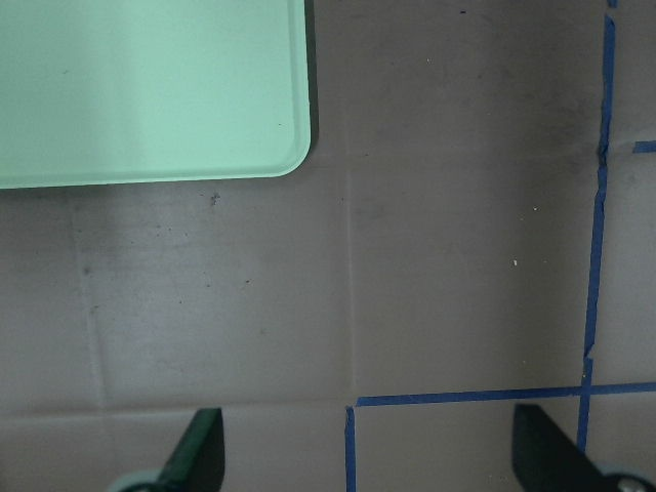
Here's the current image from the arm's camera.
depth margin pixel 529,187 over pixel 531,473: 30.7 cm
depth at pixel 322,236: 44.3 cm
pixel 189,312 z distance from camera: 45.4 cm
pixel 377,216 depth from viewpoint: 44.1 cm
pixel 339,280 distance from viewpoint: 45.2 cm
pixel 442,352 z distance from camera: 47.1 cm
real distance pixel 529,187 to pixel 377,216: 14.3 cm
